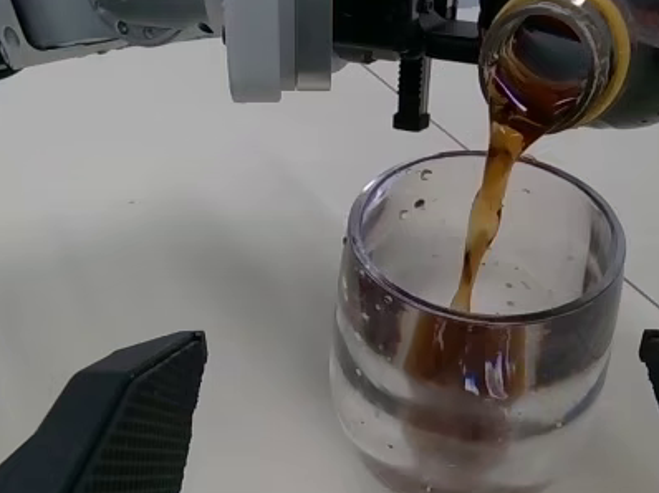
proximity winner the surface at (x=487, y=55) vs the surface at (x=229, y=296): the surface at (x=487, y=55)
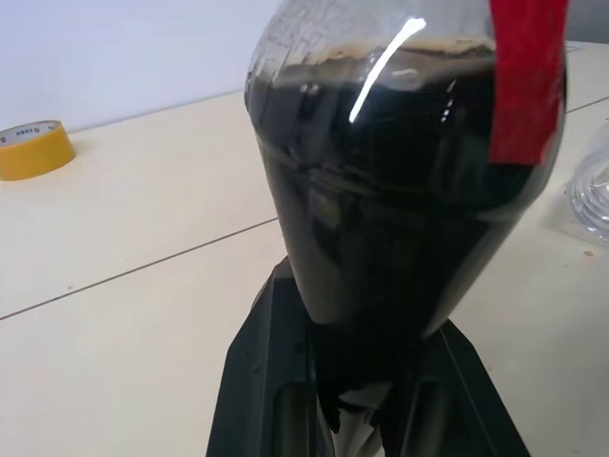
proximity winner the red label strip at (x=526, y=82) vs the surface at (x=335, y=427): the red label strip at (x=526, y=82)
